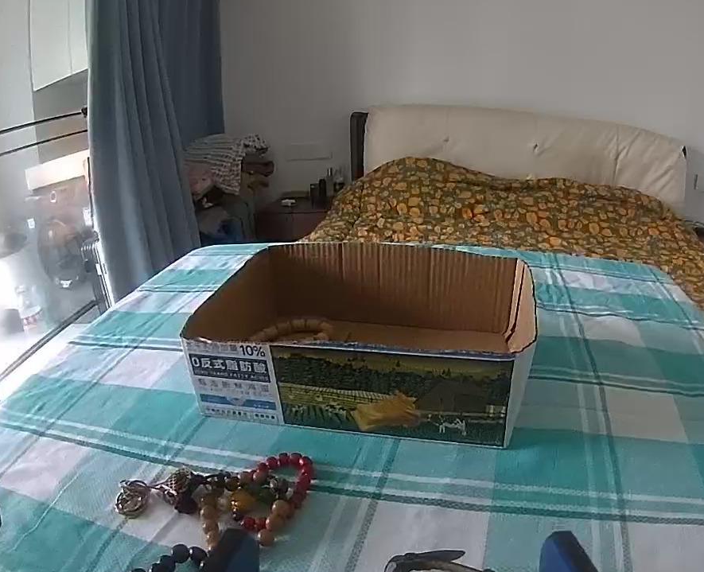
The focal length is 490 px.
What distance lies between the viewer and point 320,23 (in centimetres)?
229.6

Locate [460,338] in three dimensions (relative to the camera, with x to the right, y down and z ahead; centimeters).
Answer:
(11.3, 5.4, 50.4)

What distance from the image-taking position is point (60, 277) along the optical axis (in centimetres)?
230.4

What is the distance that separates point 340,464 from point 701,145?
2.582m

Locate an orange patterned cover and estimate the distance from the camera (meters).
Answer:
[565,219], 1.958 meters

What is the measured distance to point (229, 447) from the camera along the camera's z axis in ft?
1.200

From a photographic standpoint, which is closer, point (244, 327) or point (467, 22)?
point (244, 327)

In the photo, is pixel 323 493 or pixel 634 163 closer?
pixel 323 493

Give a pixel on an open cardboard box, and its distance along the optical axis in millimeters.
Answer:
(362, 370), 347 millimeters

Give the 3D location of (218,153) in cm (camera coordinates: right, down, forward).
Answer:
(-67.2, -69.1, 236.4)

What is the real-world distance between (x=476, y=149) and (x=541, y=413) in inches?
79.98

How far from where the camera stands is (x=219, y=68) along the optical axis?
8.196ft

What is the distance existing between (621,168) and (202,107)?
83.42 inches

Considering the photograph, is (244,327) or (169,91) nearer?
(244,327)

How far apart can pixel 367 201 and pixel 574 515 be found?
1.924 meters

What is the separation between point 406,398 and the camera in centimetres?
34.7

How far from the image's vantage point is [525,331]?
1.307 feet

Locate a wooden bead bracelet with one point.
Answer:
[290,330]

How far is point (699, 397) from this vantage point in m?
0.381

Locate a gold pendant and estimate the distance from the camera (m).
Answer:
(134, 496), 0.310 m

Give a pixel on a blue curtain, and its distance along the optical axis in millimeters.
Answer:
(143,91), 1753 millimeters

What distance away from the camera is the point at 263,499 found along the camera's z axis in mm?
298
